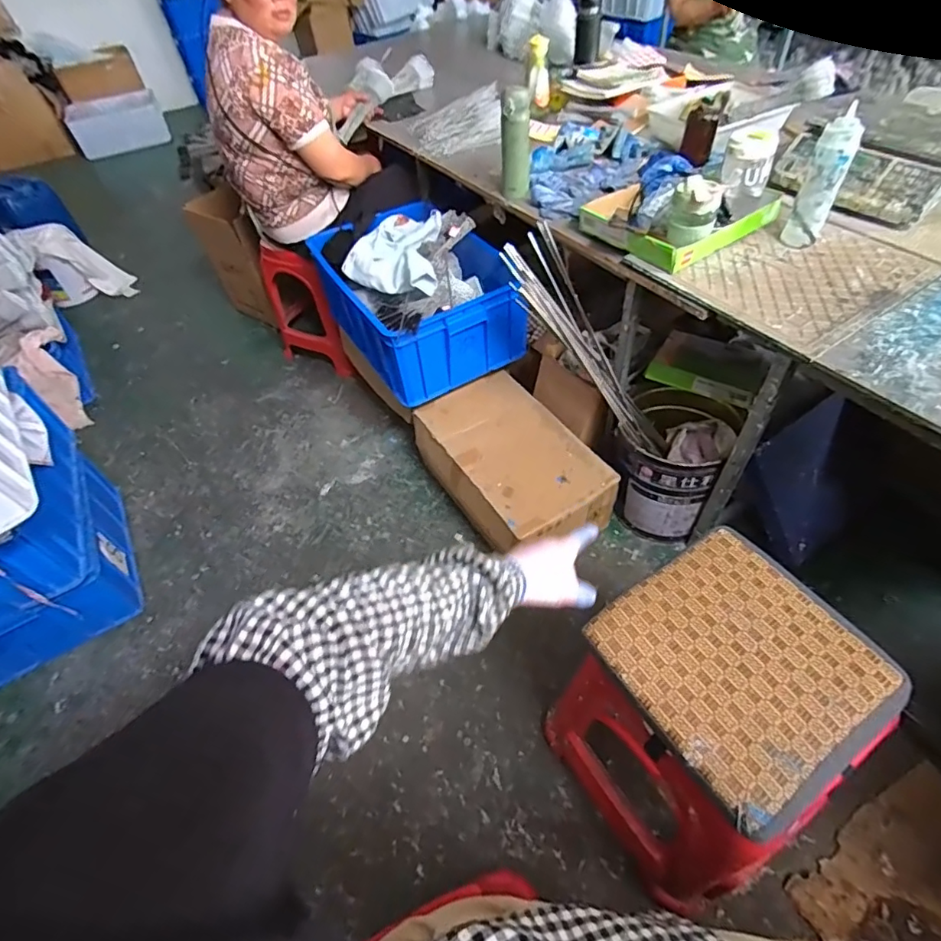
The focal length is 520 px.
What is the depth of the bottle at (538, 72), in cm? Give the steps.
Opposite edges: (538, 33), (538, 110)
True size ~ 20.8 cm
Size in the image = 110 - 33 = 77 px
Depth = focal length * true size / size in the image = 520 * 20.8 / 77 = 140.5 cm
